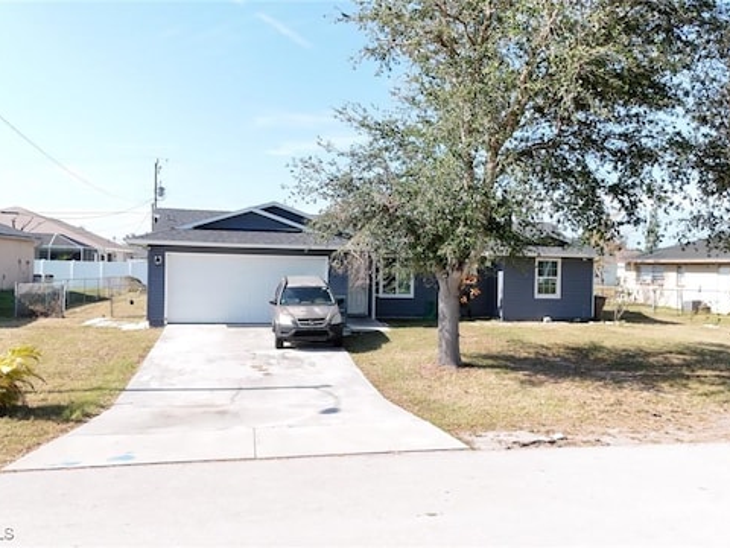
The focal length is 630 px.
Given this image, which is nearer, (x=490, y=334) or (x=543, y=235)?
(x=543, y=235)

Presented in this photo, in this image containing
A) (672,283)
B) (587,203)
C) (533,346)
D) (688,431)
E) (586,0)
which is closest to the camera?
(688,431)

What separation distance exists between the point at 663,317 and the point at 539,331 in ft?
31.4

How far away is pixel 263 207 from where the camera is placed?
20.5m

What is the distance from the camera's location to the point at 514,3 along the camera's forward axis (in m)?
10.1

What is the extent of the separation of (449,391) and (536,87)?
17.0ft

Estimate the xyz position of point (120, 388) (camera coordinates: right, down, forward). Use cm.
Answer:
(-410, 194, 1089)

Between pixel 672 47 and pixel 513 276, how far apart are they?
466 inches

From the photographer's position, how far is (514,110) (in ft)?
34.7

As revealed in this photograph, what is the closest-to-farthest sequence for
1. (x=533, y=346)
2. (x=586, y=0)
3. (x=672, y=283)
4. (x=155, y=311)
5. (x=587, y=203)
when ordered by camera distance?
1. (x=586, y=0)
2. (x=587, y=203)
3. (x=533, y=346)
4. (x=155, y=311)
5. (x=672, y=283)

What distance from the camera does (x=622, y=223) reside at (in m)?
12.1

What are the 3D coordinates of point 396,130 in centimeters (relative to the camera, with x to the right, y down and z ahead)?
(61, -277, 1205)

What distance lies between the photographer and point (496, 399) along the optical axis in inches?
390

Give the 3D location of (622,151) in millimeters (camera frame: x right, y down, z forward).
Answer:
(4856, -2306, 11471)

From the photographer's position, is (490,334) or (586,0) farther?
(490,334)

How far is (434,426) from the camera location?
26.4 feet

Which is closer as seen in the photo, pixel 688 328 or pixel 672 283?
pixel 688 328

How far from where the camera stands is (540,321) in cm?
2130

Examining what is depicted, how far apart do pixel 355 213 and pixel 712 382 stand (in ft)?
24.7

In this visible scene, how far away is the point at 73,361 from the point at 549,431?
956 centimetres

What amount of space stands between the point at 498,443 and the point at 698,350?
10.9m

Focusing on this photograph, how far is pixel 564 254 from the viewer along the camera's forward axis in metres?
21.6

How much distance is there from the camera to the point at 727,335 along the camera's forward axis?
18945 millimetres
